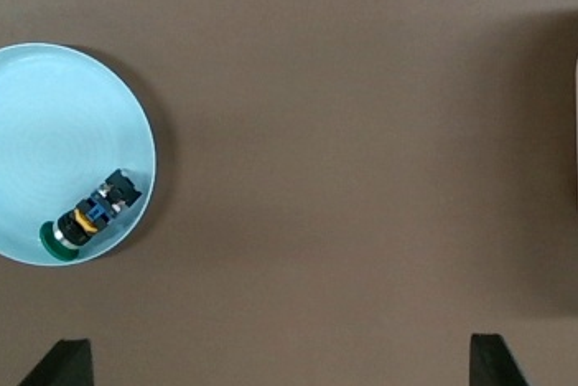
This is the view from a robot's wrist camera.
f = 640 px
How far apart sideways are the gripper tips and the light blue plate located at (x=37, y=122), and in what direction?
23.3 centimetres to the left, roughly.

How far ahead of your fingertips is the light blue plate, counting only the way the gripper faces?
Roughly 37.2 centimetres ahead of the tips.

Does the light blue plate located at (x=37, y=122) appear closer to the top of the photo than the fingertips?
Yes.

